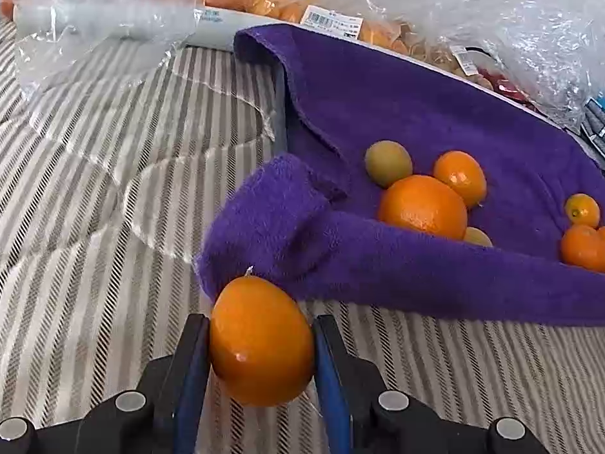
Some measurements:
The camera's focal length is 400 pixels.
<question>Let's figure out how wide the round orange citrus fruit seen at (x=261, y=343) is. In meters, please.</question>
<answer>0.029</answer>
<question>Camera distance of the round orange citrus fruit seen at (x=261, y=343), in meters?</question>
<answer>0.102</answer>
